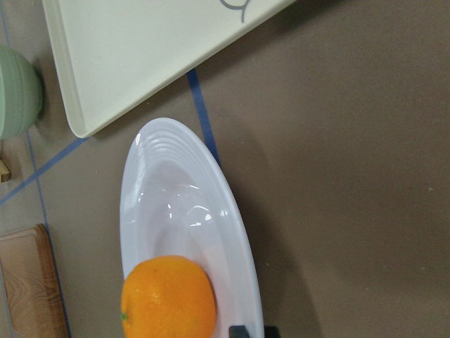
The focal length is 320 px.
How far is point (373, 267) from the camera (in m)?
0.175
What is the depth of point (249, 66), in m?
0.215
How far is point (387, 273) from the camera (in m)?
0.170
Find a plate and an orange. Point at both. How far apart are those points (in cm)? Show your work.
Plate: at (183, 204), depth ≈ 24.9 cm
Orange: at (169, 299), depth ≈ 20.0 cm
Offset in the image plane ≈ 5.3 cm
Depth offset = 24.9 - 20.0 = 4.9 cm
Distance = sqrt(offset in the image plane^2 + depth offset^2) = sqrt(5.3^2 + 4.9^2) = 7.2 cm
